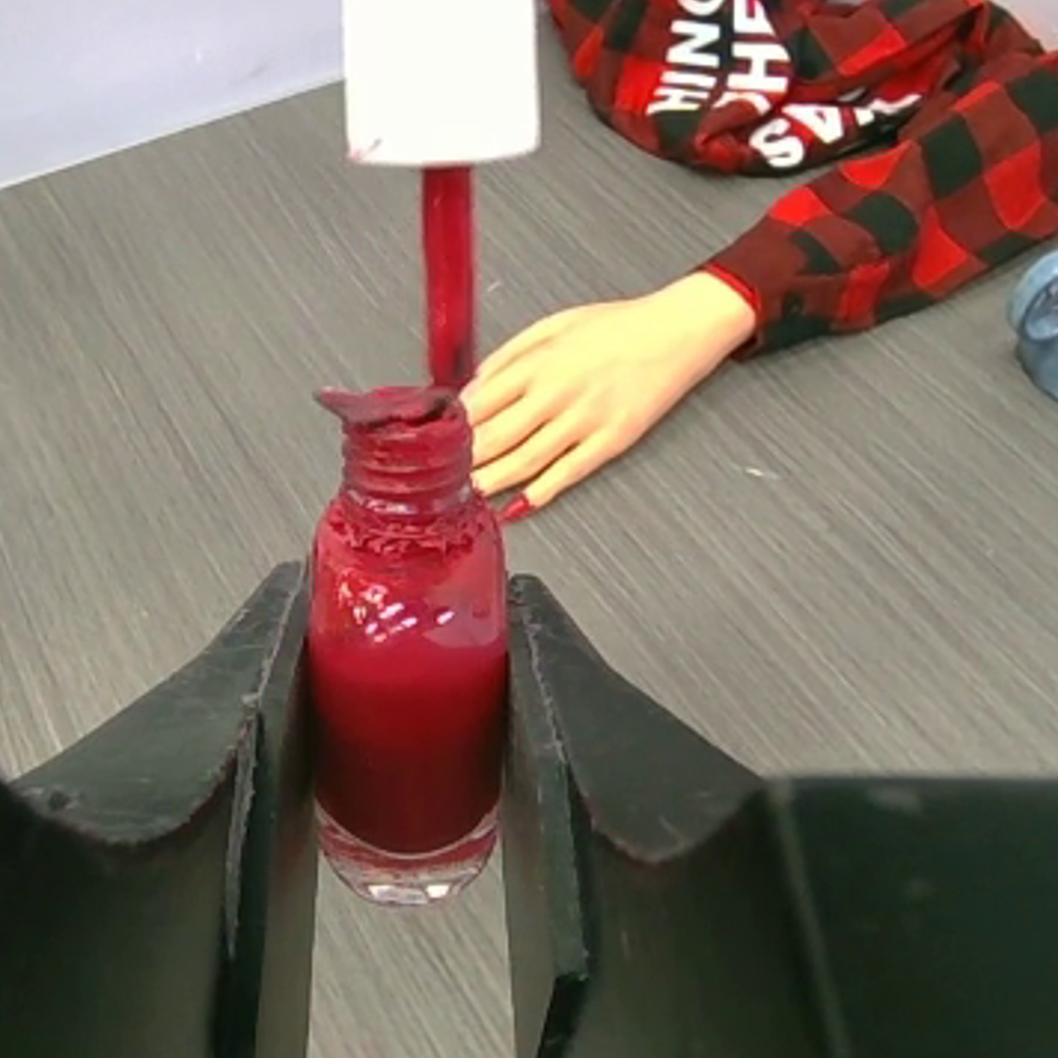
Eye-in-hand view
Input: How much jaw opening does the red polish bottle require? Tell me briefly.
Output: Close to 1.9 cm.
